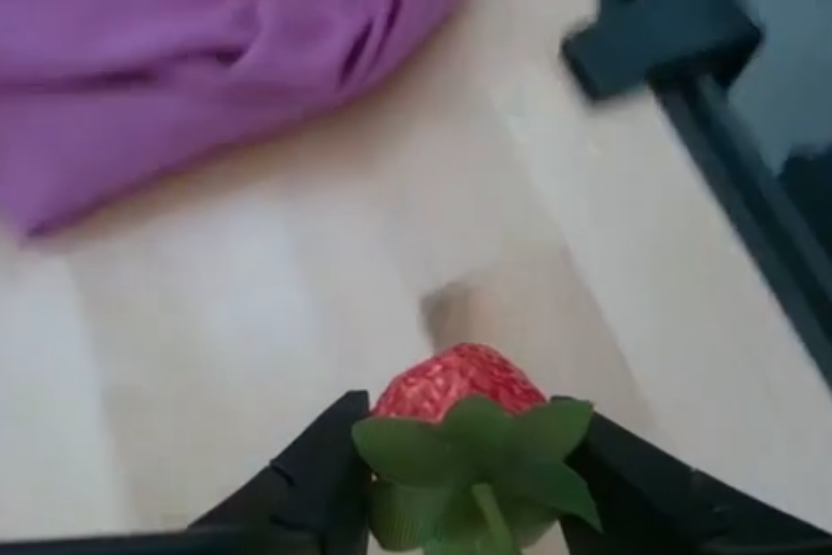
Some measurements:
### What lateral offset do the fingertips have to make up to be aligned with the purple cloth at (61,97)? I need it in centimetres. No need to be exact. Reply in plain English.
Something like 12 centimetres to the left.

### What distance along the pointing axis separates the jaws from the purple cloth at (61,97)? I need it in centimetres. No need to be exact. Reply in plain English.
Around 8 centimetres to go.

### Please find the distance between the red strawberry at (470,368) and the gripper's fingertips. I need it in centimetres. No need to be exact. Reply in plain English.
That's about 2 centimetres.

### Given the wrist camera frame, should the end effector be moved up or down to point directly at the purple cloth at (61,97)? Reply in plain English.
Should be up.

